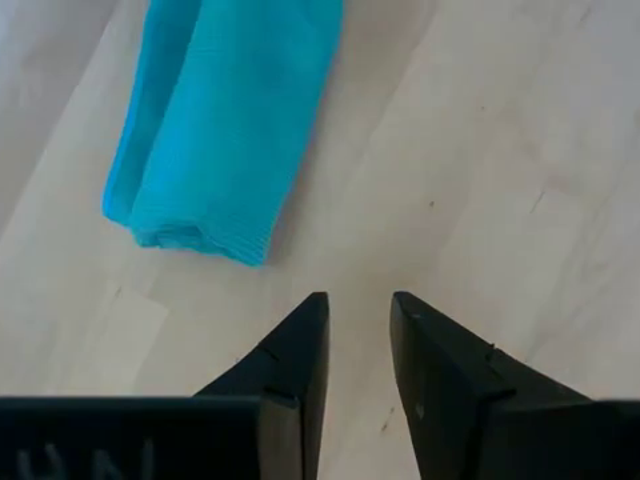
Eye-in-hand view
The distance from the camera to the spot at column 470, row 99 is 0.187 m.
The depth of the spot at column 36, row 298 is 0.202 m.
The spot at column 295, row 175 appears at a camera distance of 0.188 m.
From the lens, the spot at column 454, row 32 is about 0.190 m away.
